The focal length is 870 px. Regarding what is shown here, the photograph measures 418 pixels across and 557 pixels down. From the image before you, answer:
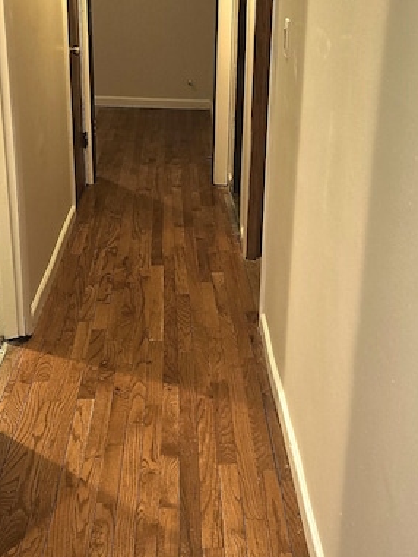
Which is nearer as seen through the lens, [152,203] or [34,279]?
[34,279]

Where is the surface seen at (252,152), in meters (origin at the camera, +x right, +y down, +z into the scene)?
(0.19, -0.55, 3.80)

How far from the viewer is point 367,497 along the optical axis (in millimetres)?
1585

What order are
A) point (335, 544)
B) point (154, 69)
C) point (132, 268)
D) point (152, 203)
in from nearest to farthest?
1. point (335, 544)
2. point (132, 268)
3. point (152, 203)
4. point (154, 69)

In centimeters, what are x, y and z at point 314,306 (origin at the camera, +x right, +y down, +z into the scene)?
(26, 7, 215)

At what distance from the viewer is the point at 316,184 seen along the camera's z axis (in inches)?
84.8

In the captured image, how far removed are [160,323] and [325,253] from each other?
58.8 inches

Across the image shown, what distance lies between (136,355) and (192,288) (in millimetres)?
663

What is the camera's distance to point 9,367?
120 inches

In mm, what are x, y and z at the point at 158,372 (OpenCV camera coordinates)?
(-175, 328, 3044)

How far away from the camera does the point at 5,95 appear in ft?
9.63

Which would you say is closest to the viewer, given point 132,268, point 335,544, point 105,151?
point 335,544

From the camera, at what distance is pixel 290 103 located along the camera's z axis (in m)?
2.62

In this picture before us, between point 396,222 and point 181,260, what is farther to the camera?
point 181,260

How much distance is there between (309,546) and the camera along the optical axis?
7.14ft

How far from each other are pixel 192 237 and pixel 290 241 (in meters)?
1.78

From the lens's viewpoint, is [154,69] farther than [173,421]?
Yes

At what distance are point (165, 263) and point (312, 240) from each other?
6.15ft

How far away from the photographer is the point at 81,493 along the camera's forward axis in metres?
2.39

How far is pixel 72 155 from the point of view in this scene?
4479 millimetres

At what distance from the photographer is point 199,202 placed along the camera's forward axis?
4871 millimetres

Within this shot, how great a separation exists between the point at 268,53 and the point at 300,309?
1.60 meters

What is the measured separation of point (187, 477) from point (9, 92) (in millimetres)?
1423
